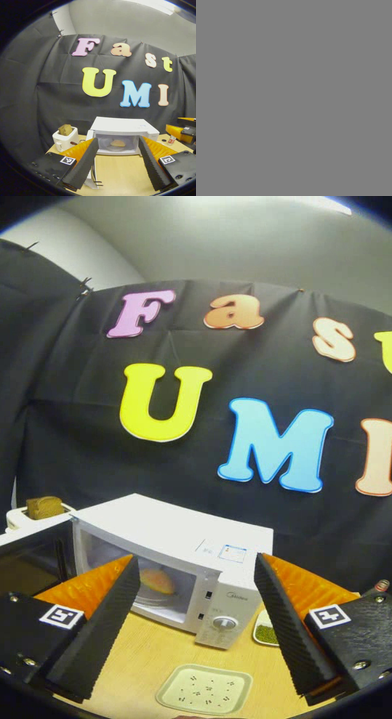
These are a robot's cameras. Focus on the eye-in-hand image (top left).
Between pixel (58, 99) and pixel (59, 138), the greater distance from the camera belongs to pixel (58, 99).
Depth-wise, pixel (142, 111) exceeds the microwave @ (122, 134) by 16.8 inches.
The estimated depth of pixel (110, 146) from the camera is 22.9 inches.
